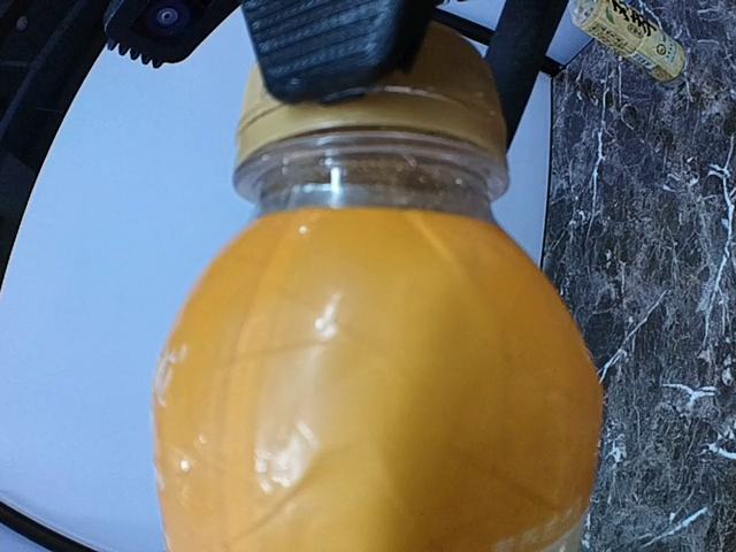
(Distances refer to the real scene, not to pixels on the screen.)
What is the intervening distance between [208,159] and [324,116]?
0.621 m

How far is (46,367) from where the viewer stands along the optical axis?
50.7cm

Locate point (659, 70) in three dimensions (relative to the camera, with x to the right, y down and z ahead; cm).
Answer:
(38.5, -26.4, 35.3)

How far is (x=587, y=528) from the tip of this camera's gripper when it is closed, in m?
0.443

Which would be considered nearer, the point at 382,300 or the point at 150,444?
the point at 382,300

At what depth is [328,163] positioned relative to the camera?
0.217 feet

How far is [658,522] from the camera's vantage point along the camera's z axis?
259mm

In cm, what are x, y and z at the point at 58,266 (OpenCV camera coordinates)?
(-50.9, -1.9, 53.5)

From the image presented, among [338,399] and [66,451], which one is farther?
[66,451]

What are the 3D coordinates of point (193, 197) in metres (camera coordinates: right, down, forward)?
(-0.267, -0.130, 0.595)

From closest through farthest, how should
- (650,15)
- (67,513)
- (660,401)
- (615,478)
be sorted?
(660,401) < (615,478) < (650,15) < (67,513)

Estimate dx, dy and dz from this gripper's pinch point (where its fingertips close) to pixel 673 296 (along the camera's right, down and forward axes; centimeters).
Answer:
(34.7, -3.3, 24.8)

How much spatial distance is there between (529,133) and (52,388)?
1001mm

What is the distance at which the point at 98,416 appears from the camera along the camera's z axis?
1.692 ft

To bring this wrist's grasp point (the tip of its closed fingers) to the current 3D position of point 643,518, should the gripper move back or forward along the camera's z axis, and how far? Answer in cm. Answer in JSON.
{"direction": "forward", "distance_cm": 18.7}

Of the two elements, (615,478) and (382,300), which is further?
(615,478)

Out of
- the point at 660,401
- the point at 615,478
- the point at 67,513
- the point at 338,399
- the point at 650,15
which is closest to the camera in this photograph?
the point at 338,399

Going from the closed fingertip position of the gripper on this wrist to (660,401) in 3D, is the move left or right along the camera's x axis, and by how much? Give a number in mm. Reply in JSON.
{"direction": "right", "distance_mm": 318}

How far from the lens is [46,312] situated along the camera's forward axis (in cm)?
52.1

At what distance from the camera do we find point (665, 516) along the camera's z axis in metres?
0.254

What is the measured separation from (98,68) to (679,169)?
979mm

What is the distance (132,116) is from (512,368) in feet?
2.464

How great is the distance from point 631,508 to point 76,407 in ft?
2.571

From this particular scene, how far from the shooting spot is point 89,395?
518 millimetres

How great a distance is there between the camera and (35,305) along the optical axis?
20.36 inches

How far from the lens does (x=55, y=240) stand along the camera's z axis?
21.24 inches
